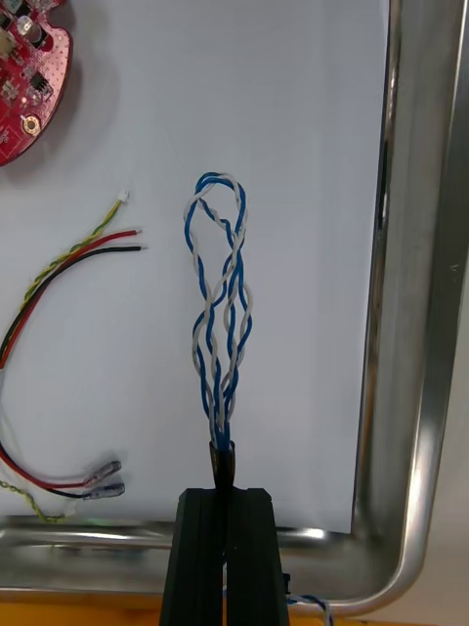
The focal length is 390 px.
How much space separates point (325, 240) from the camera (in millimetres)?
160

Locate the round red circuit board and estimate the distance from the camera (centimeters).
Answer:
[29,77], 13.7 centimeters

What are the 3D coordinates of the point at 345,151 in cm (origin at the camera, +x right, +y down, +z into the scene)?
(4.6, -6.3, 15.0)

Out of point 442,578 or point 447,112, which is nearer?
point 447,112

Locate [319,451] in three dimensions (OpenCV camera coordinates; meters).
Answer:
(0.046, 0.069, 0.190)

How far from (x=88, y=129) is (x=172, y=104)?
3.6 centimetres

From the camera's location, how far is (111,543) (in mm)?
211

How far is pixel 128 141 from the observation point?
0.154 metres

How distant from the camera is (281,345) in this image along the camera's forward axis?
175 mm

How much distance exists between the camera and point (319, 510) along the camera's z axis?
0.201 m

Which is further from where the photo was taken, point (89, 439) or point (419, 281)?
point (89, 439)

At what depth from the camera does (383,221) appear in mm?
156

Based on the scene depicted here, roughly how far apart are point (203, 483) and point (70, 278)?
0.123m

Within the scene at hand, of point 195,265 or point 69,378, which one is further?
point 69,378

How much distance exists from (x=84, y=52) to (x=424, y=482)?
0.711 feet

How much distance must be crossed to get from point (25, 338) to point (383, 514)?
19.2 cm

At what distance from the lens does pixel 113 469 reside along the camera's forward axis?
0.663ft

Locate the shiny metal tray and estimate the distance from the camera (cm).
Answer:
[429,294], 13.8 cm

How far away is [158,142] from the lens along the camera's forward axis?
0.153 metres
